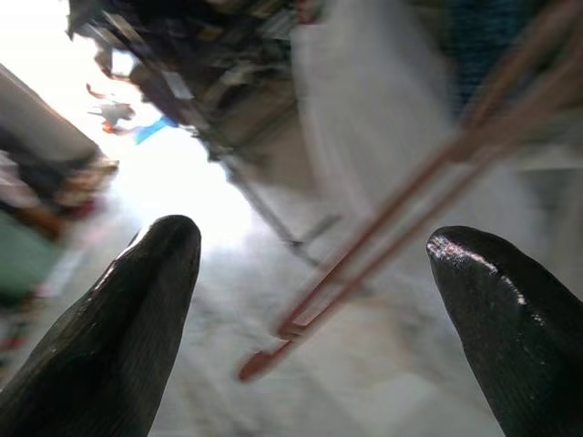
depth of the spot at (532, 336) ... 6 cm
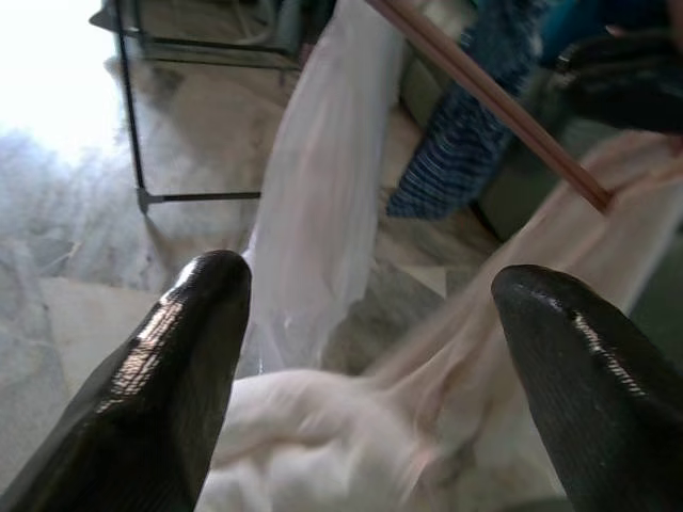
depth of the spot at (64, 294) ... 86 cm
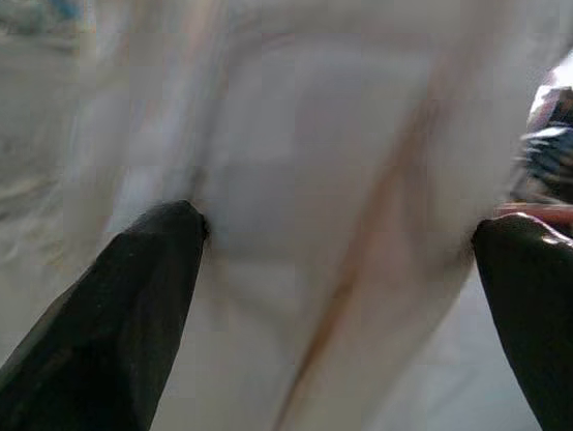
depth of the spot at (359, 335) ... 11 cm
